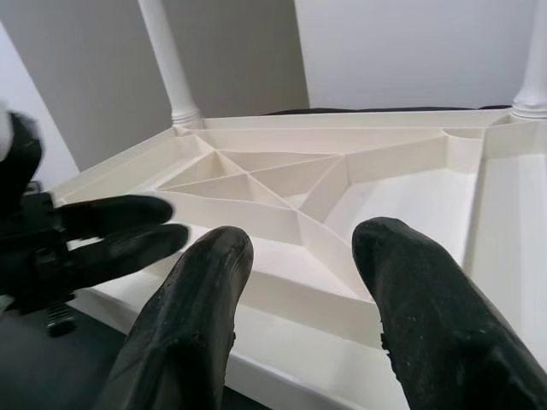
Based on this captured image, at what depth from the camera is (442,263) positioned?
69mm

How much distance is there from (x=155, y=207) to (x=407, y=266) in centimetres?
19.6

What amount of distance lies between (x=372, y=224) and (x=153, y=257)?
0.436 ft

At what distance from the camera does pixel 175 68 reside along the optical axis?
51.4cm

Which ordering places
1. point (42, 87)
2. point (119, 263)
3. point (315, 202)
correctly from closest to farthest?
point (119, 263), point (315, 202), point (42, 87)

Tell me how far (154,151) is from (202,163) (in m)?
0.103

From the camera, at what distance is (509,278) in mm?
182

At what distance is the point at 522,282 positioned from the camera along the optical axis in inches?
7.02

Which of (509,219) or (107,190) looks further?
(107,190)

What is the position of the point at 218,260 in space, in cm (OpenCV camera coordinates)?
(-1.2, 1.3, 7.5)

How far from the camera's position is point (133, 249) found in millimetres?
182

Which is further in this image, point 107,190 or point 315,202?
point 107,190

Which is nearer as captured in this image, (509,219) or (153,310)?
(153,310)

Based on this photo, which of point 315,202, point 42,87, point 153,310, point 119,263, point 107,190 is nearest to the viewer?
point 153,310

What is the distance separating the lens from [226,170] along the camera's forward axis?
0.390m

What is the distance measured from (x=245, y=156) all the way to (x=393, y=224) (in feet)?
1.074

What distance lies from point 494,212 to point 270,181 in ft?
0.577

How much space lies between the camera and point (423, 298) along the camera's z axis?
0.064 metres

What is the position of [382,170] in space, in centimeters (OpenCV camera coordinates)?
(10.0, -2.8, 31.6)

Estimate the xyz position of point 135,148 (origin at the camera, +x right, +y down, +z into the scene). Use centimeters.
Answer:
(-18.0, -6.9, 45.1)

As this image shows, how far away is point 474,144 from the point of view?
296mm

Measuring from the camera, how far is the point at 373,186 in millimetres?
309

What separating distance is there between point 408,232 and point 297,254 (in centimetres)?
15.7
